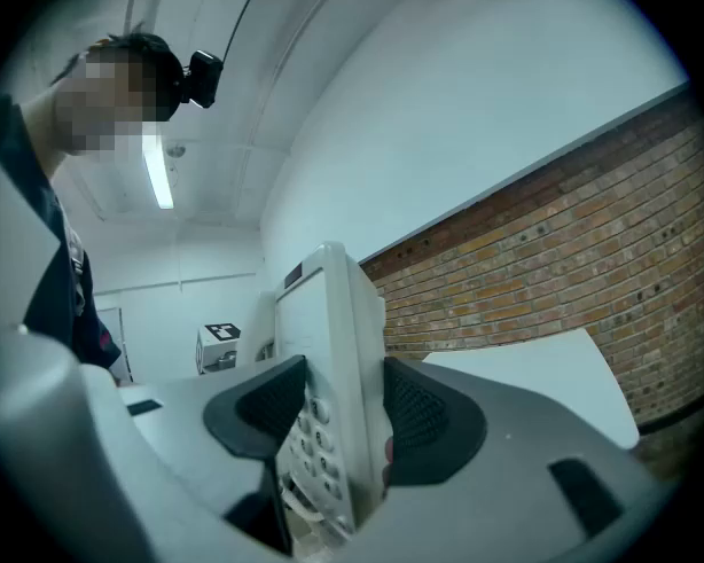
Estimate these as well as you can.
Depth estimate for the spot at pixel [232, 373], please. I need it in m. 0.063 meters
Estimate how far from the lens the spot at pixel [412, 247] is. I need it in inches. 38.9 inches
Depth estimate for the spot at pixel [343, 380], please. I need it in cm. 7.8 centimeters
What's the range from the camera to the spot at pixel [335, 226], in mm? 1271 millimeters
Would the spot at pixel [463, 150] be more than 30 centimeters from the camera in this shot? Yes
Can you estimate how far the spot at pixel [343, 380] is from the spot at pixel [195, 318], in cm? 299.4 centimeters
